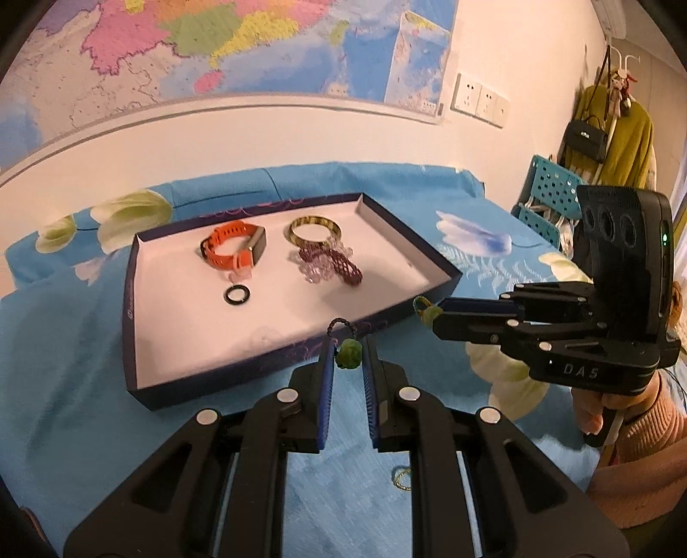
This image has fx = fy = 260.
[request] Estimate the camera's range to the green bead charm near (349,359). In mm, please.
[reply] Around 122 mm.
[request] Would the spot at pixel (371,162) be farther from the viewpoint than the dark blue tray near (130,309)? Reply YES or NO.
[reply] YES.
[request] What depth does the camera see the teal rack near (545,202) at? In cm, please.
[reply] Around 76.2 cm.
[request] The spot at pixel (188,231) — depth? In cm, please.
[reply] Around 25.1 cm.
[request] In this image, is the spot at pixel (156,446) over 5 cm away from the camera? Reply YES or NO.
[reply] YES.
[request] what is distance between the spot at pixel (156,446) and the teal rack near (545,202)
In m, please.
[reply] Around 1.164 m.
